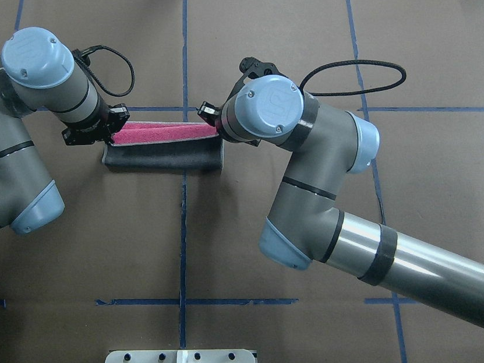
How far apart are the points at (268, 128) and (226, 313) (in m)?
0.410
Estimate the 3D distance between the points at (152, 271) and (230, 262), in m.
0.151
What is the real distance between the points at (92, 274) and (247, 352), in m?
0.316
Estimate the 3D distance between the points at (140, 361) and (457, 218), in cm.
67.3
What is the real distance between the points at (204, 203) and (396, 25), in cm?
63.9
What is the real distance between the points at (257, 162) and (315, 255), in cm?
34.2
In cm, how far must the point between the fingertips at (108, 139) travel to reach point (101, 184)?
9.5
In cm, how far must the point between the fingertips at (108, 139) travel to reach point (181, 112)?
17.5
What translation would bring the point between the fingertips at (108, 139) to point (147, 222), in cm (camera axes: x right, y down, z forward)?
7.8, 16.6, -0.8
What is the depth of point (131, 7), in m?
0.991
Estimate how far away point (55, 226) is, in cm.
80.0
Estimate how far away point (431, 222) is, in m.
0.816
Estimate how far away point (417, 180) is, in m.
0.842
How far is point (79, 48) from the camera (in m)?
0.946
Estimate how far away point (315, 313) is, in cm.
75.5
